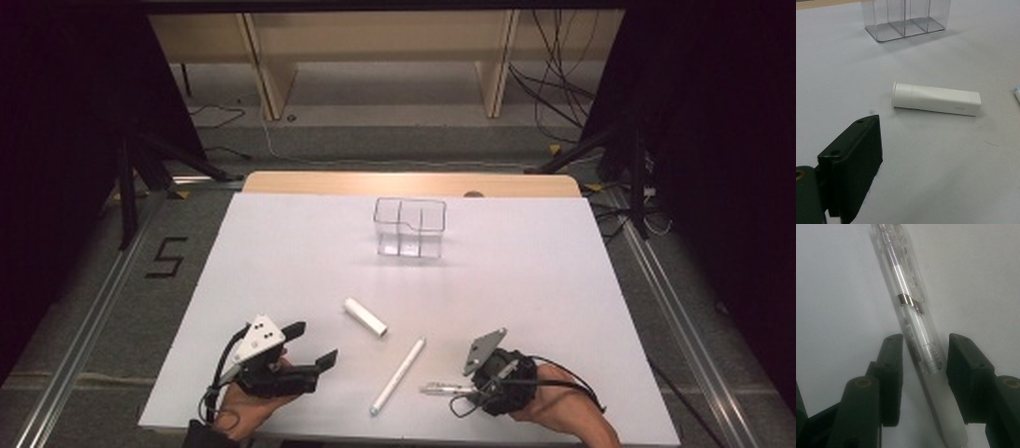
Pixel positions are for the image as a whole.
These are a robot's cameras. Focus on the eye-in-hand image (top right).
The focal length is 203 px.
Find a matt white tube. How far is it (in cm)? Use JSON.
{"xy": [936, 99], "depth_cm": 19.9}
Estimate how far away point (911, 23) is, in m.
0.304
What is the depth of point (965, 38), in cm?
33.9
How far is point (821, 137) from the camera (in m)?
0.174
